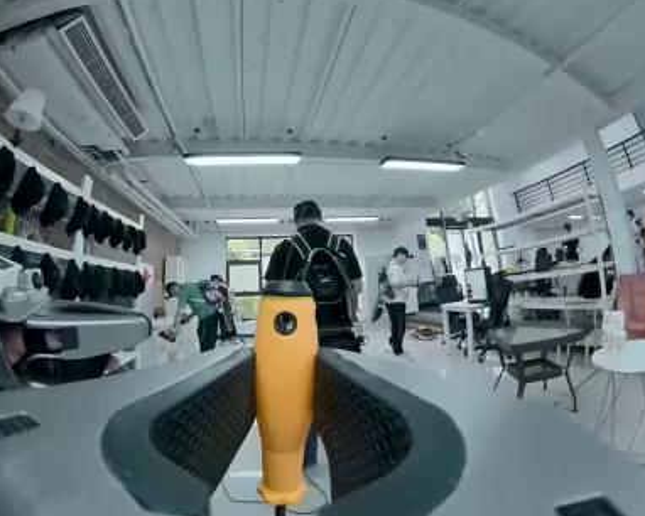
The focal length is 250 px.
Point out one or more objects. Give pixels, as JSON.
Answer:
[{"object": "screwdriver", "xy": [284, 376]}]

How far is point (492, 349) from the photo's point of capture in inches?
140.97

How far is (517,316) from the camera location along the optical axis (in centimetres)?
380.8

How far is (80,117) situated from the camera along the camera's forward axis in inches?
53.63

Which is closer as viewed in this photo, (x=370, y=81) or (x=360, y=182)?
(x=370, y=81)

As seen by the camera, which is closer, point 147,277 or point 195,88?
point 195,88

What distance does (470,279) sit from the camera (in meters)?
3.46

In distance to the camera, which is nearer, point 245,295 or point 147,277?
point 147,277

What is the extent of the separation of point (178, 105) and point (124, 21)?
994 millimetres

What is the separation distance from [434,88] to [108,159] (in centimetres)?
354.4

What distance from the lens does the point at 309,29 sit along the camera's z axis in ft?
4.65

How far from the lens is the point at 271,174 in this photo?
3.78 metres

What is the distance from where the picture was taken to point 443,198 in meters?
5.50

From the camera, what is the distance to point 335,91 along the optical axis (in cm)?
213.0

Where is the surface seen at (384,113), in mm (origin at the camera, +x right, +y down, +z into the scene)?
(708, -1544, 2529)

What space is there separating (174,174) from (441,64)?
12.107 ft

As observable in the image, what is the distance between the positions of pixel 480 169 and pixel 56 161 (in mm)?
5511

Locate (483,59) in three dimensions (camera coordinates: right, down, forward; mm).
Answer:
(1494, -1676, 1726)
